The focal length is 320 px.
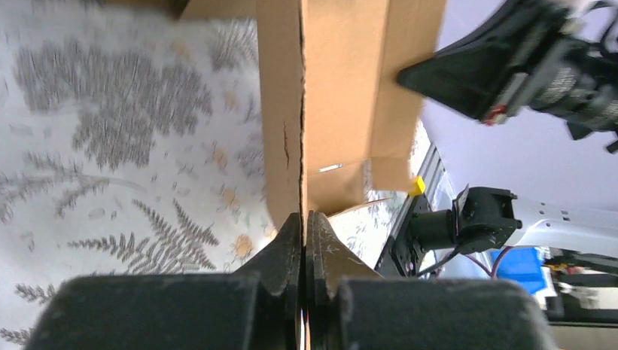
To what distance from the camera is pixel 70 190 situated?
189 mm

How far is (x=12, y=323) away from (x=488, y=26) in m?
0.377

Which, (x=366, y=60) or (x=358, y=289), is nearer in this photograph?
(x=358, y=289)

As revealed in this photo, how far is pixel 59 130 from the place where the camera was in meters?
0.193

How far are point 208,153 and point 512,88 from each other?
257mm

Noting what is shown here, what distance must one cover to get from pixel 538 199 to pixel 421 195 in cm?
35.0

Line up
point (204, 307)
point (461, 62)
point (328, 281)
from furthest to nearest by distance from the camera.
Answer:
1. point (461, 62)
2. point (328, 281)
3. point (204, 307)

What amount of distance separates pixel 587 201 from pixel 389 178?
64.1 centimetres

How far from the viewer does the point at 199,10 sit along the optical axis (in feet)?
0.918

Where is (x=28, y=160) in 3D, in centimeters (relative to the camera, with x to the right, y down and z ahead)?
(-15.3, -0.8, 17.8)

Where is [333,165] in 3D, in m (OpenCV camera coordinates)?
(0.024, -0.009, 0.321)

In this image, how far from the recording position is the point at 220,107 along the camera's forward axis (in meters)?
0.293

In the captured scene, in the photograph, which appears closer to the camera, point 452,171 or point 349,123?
point 349,123

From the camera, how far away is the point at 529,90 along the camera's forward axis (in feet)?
0.850

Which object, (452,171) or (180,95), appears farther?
(452,171)

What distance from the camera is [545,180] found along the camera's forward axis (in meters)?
0.714

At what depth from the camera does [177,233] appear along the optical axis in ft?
0.763

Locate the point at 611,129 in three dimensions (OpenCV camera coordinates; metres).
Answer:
(0.278, -0.042, 0.290)

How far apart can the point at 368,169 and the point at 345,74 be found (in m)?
0.111

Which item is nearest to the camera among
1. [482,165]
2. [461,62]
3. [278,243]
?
[278,243]

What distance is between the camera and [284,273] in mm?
76

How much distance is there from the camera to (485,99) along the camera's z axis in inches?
11.09

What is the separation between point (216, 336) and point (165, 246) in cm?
21.7
